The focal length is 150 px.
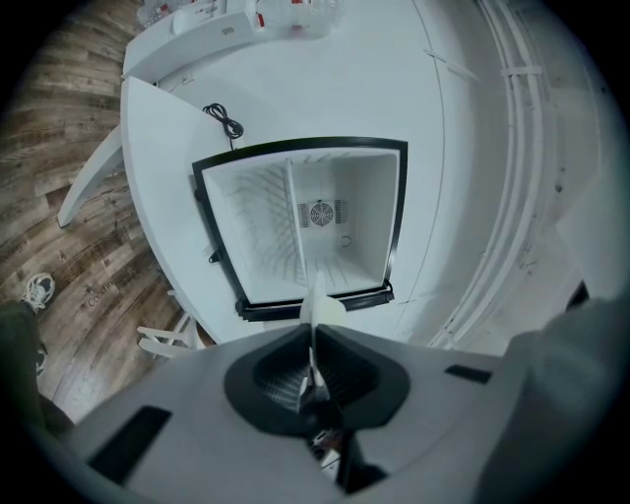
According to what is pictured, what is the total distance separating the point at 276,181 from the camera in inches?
17.67

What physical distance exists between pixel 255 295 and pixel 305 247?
0.259m

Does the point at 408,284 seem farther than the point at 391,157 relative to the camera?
Yes

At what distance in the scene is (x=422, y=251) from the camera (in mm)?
1249

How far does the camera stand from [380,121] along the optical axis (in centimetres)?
59.2

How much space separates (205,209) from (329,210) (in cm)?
37.3

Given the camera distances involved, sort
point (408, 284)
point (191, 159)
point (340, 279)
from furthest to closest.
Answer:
point (408, 284)
point (340, 279)
point (191, 159)

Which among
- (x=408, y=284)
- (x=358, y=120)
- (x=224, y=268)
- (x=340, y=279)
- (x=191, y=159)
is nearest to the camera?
(x=191, y=159)

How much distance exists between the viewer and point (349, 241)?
0.585 meters

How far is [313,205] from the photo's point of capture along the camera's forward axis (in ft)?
1.618

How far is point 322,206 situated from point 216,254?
0.356 meters

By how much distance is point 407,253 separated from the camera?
48.91 inches

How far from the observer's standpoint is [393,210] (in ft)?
1.055

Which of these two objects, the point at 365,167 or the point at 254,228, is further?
the point at 254,228

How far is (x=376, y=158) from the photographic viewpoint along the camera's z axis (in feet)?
1.046

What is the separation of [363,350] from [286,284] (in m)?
0.418

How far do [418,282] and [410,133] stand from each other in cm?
144.6

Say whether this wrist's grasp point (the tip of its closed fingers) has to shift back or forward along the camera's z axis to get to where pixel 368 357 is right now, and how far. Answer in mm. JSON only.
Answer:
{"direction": "back", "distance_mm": 51}

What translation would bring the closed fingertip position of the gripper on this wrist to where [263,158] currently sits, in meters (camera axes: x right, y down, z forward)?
(-0.104, -0.229, 0.137)

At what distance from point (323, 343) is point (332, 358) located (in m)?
0.013

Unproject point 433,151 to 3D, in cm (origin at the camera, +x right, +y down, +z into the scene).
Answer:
(88.9, -74.9, 80.2)

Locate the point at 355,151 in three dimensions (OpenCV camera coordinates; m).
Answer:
(0.082, -0.198, 0.254)

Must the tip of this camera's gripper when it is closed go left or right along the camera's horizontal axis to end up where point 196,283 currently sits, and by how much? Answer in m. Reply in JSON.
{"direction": "left", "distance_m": 0.252}

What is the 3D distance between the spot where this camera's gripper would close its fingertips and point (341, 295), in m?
0.336

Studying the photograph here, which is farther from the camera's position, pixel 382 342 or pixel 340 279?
pixel 340 279

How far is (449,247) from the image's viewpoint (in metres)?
1.256

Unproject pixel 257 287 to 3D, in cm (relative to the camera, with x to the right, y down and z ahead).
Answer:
(-17.9, 11.6, 44.7)
